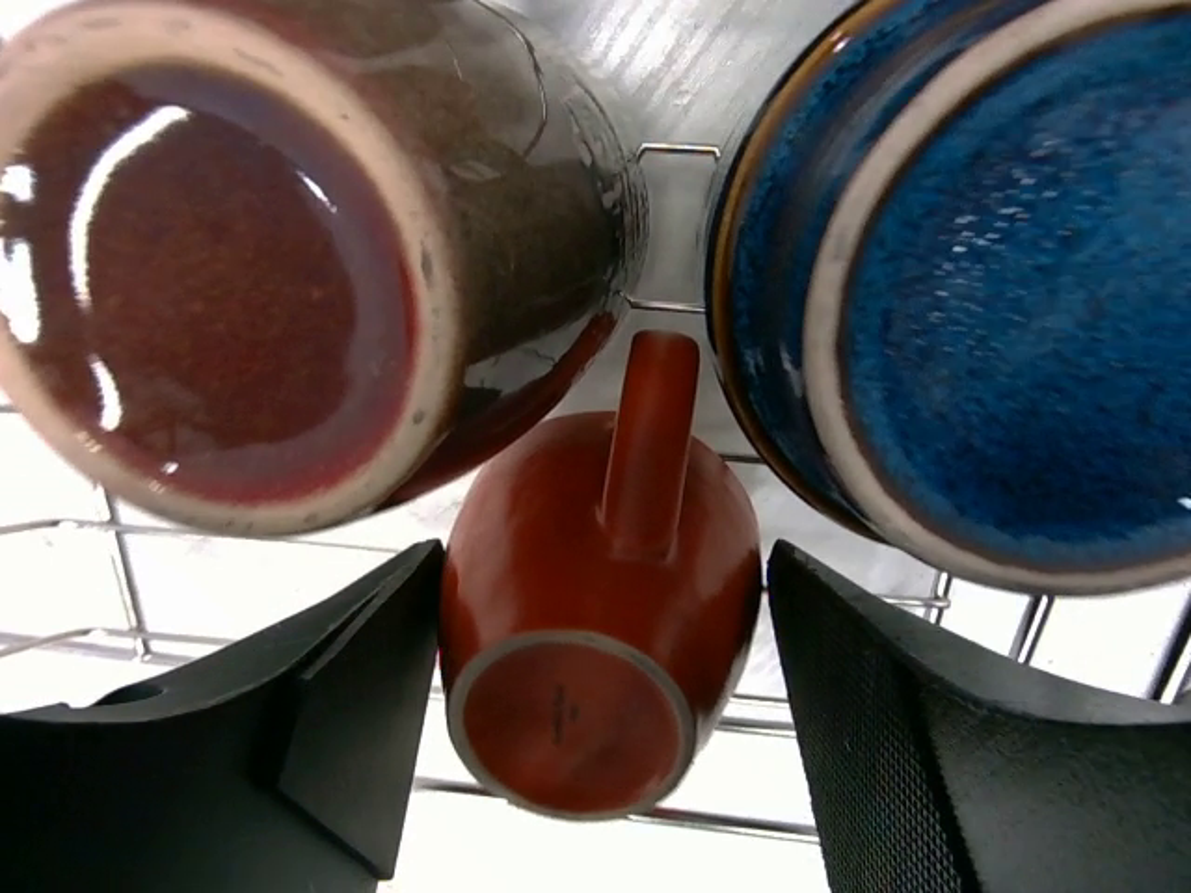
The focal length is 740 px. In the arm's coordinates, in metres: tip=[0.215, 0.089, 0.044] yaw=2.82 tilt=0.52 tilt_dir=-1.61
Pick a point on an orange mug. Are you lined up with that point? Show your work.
Orange mug: at (596, 644)
Spot straight below the gripper: (603, 545)
Offset right in the image ≈ 0.006 m
Offset up in the image ≈ 0.009 m (as if seen from straight overhead; perspective puts the point's pixel below the landing spot)
Image right, in the arm's axes = (cos(yaw), sin(yaw)) = (cos(2.82), sin(2.82)) = (-0.949, 0.316)
Image up, in the arm's axes = (-sin(yaw), cos(yaw)) = (-0.316, -0.949)
Move = offset right × image right + offset up × image up = 0.006 × (-0.949, 0.316) + 0.009 × (-0.316, -0.949) = (-0.009, -0.007) m
New position = tip + move = (0.215, 0.089) + (-0.009, -0.007) = (0.206, 0.082) m
Length of the move = √((-0.009)² + (-0.007)²) = 0.011 m
Lined up (within 0.02 m)? 0.011 < 0.02, so yes
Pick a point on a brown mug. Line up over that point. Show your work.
Brown mug: at (280, 261)
Spot straight below the gripper: (603, 545)
Offset right in the image ≈ -0.011 m
Offset up in the image ≈ 0.066 m
Image right, in the arm's axes = (cos(yaw), sin(yaw)) = (cos(2.82), sin(2.82)) = (-0.949, 0.316)
Image up, in the arm's axes = (-sin(yaw), cos(yaw)) = (-0.316, -0.949)
Move = offset right × image right + offset up × image up = -0.011 × (-0.949, 0.316) + 0.066 × (-0.316, -0.949) = (-0.010, -0.066) m
New position = tip + move = (0.215, 0.089) + (-0.010, -0.066) = (0.205, 0.023) m
Length of the move = √((-0.010)² + (-0.066)²) = 0.067 m
Lined up to begin with (within 0.02 m)? 0.067 ≥ 0.02, so no
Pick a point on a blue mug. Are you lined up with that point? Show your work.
Blue mug: at (987, 279)
Spot straight below the gripper: (603, 545)
Offset right in the image ≈ 0.043 m
Offset up in the image ≈ 0.064 m
Image right, in the arm's axes = (cos(yaw), sin(yaw)) = (cos(2.82), sin(2.82)) = (-0.949, 0.316)
Image up, in the arm's axes = (-sin(yaw), cos(yaw)) = (-0.316, -0.949)
Move = offset right × image right + offset up × image up = 0.043 × (-0.949, 0.316) + 0.064 × (-0.316, -0.949) = (-0.061, -0.047) m
New position = tip + move = (0.215, 0.089) + (-0.061, -0.047) = (0.154, 0.042) m
Length of the move = √((-0.061)² + (-0.047)²) = 0.077 m
Lined up (within 0.02 m)? 0.077 ≥ 0.02, so no
